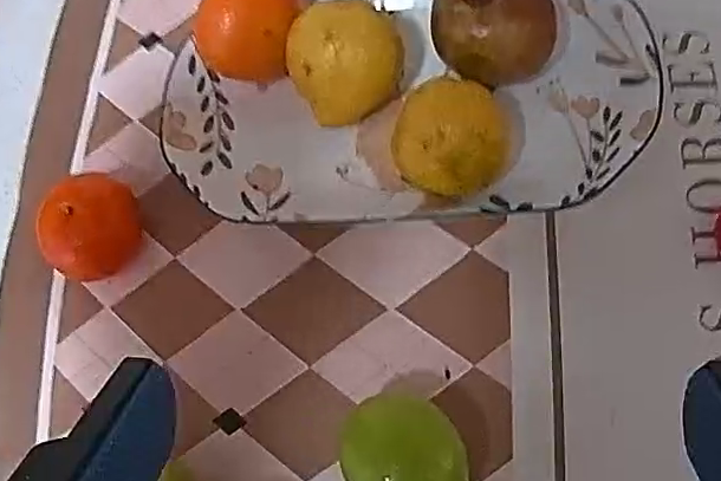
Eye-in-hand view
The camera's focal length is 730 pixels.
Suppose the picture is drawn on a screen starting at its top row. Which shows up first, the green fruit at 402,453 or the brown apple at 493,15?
the brown apple
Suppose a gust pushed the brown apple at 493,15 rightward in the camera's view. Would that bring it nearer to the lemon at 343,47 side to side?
no
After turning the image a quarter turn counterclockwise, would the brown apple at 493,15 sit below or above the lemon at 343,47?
above
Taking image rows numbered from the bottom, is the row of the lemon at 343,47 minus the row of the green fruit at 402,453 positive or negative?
positive
